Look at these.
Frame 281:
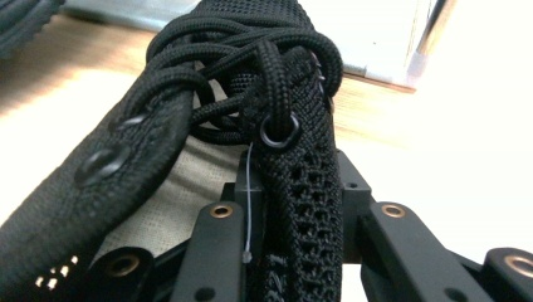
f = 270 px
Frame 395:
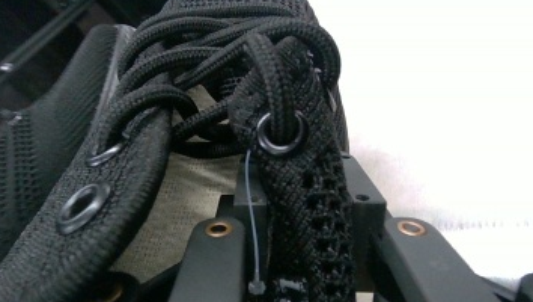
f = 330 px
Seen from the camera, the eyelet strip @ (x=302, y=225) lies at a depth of 2.9 in.
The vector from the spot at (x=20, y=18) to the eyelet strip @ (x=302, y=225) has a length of 60.5 in.
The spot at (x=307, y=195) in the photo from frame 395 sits 2.9 in from the camera.
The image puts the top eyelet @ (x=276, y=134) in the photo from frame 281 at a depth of 2.8 in.
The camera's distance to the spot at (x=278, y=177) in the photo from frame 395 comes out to 3.0 in.
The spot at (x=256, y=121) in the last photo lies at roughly 3.0 in from the camera.
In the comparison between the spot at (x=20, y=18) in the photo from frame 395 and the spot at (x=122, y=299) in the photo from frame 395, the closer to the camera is the spot at (x=122, y=299) in the photo from frame 395.
